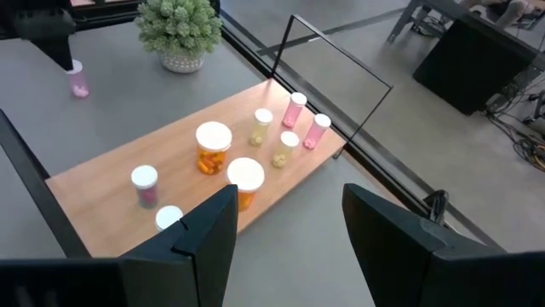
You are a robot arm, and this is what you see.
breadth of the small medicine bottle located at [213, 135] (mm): 38
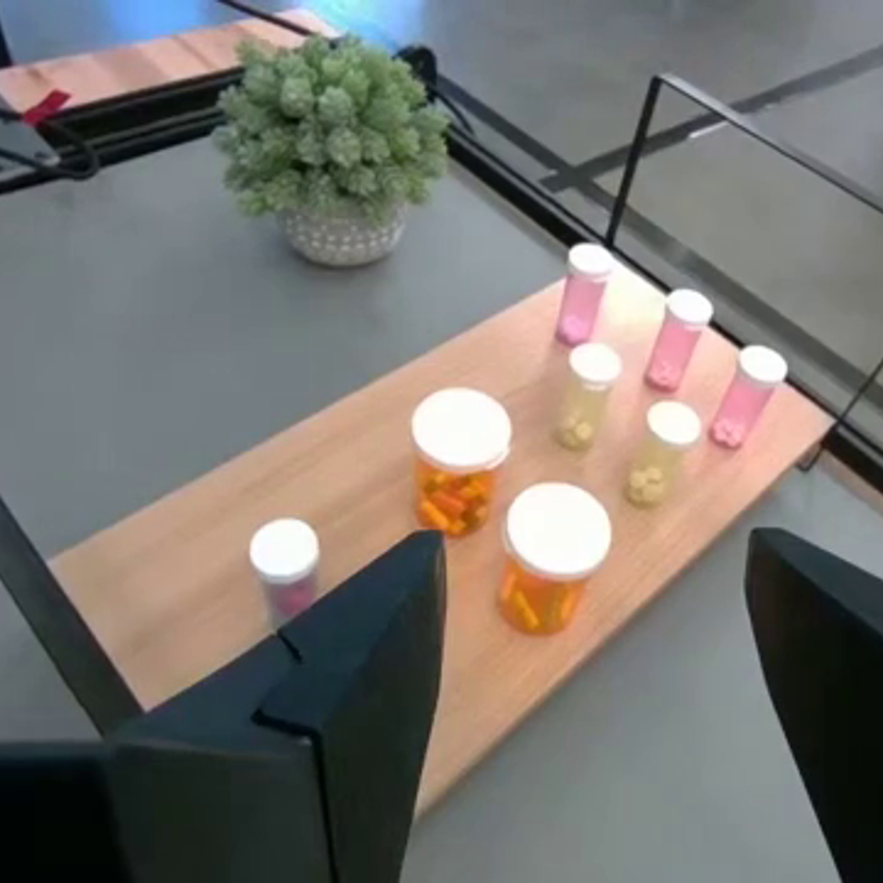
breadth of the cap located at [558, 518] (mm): 44
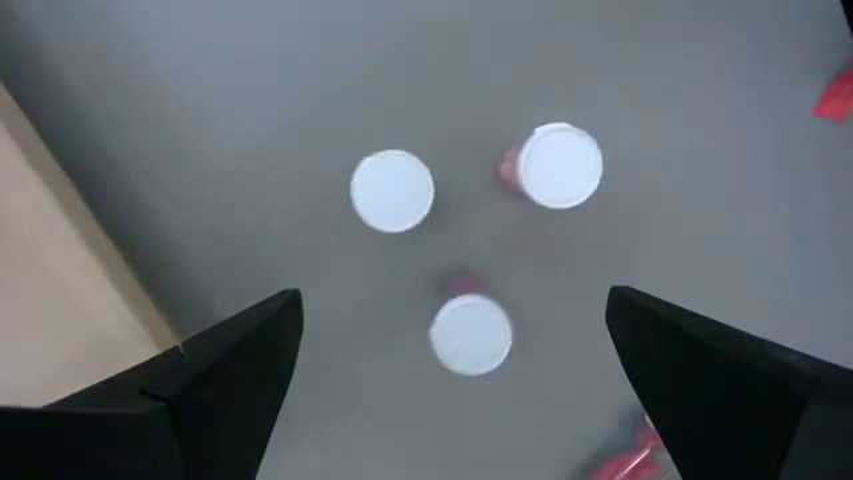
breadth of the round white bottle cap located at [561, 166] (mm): 26
